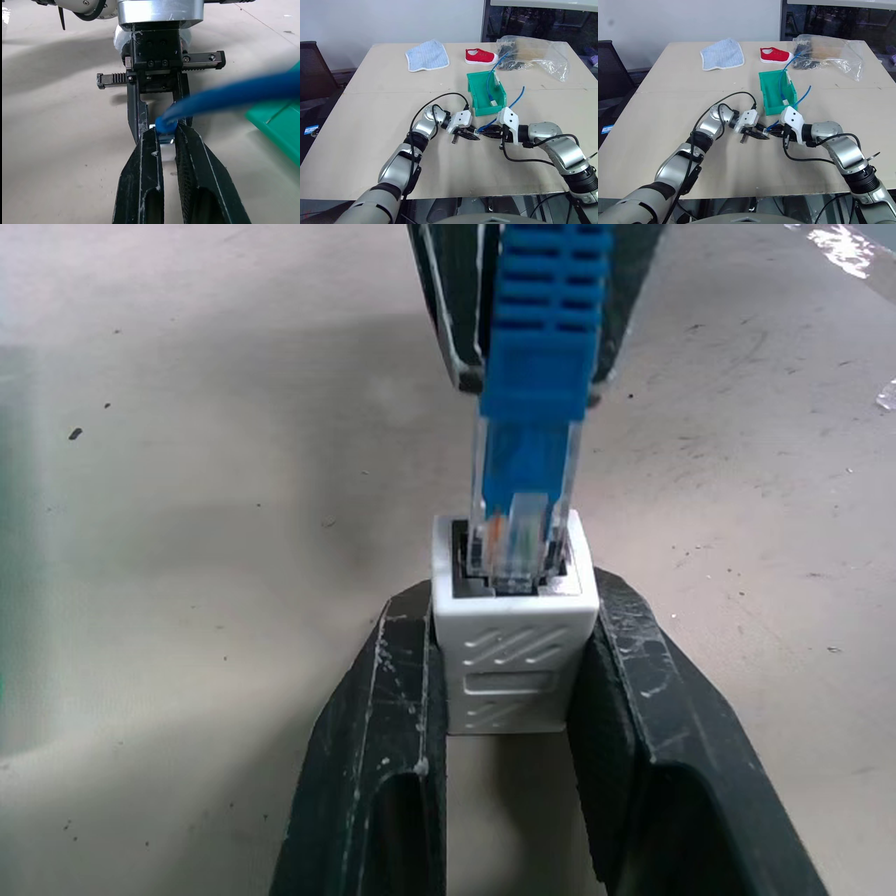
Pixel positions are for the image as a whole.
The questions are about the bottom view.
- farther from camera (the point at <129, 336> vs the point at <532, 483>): point at <129, 336>
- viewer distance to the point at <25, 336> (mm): 157
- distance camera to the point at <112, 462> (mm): 127
